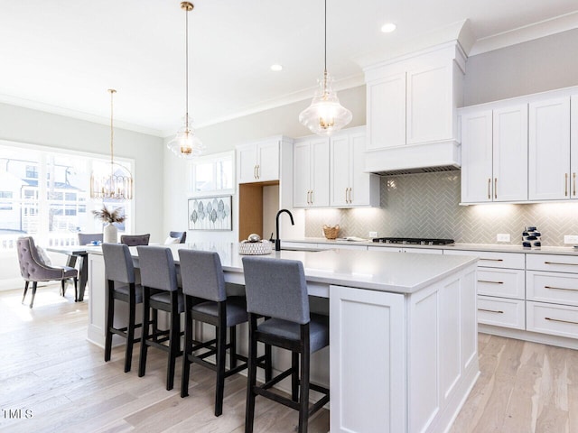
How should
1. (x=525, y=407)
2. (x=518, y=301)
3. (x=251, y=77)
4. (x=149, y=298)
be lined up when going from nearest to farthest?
(x=525, y=407) → (x=149, y=298) → (x=518, y=301) → (x=251, y=77)

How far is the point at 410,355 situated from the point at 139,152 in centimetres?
726

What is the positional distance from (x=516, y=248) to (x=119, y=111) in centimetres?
648

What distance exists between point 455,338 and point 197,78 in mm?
4542

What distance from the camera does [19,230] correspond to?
589 centimetres

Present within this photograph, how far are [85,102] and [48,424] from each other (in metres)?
5.36

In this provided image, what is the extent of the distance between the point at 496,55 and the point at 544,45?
435 millimetres

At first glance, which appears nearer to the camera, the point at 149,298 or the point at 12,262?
the point at 149,298

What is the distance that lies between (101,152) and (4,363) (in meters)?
4.82

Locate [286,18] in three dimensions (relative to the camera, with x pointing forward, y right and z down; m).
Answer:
(3.47, -0.02, -1.96)

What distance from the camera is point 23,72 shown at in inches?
185

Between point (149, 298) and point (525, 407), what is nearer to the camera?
point (525, 407)

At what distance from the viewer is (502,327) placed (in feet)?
11.6

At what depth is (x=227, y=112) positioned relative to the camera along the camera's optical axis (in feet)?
21.5

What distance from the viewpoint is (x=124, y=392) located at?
241 cm

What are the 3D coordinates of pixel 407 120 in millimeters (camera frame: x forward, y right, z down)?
(4000, 1351, -1094)

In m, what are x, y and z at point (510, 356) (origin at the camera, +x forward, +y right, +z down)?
(3.03, 1.91, 1.21)

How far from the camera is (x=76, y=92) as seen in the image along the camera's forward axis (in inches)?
214

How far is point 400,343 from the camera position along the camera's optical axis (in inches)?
61.0

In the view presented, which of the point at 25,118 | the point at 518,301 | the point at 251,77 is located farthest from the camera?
the point at 25,118

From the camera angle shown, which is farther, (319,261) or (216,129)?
(216,129)

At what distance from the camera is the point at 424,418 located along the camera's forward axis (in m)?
1.70

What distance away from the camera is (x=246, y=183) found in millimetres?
5824
